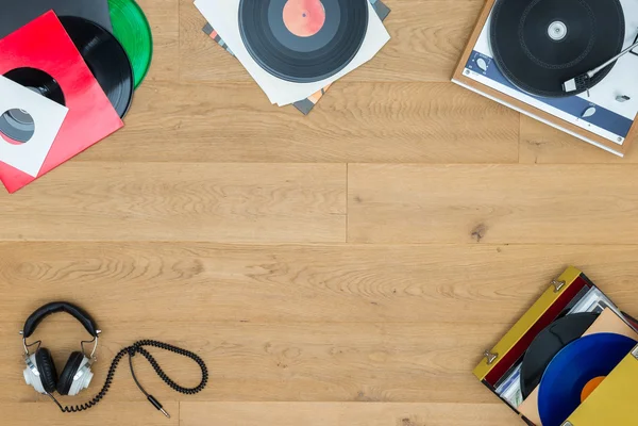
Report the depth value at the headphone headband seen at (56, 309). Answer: 205 centimeters
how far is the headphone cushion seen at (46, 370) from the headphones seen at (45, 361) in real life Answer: 2 centimeters
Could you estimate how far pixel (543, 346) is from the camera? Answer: 198 centimeters
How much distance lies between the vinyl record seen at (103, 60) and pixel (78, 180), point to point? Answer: 29 centimeters
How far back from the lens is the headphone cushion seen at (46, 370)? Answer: 202 centimeters
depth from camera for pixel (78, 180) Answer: 207 centimeters
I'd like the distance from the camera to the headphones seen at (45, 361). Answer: 203 centimeters
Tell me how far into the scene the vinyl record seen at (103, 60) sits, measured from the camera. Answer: 203 centimeters
